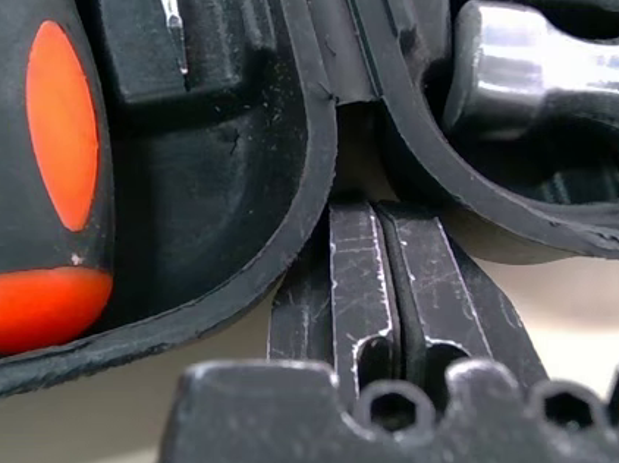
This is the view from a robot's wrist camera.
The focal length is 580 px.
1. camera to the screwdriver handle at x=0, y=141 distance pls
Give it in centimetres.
The range from the camera to the screwdriver handle at x=0, y=141 is 7.1 cm.
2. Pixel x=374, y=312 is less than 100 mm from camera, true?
Yes
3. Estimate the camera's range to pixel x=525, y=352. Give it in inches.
The distance between the lens and pixel x=525, y=352 is 2.5 in.
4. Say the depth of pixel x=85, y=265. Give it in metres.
From the viewpoint of this photo, pixel x=85, y=265 is 0.074 m away.
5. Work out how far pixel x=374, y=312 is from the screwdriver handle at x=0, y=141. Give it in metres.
The distance of pixel x=374, y=312 from the screwdriver handle at x=0, y=141 is about 0.049 m.
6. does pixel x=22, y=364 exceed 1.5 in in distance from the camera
Yes
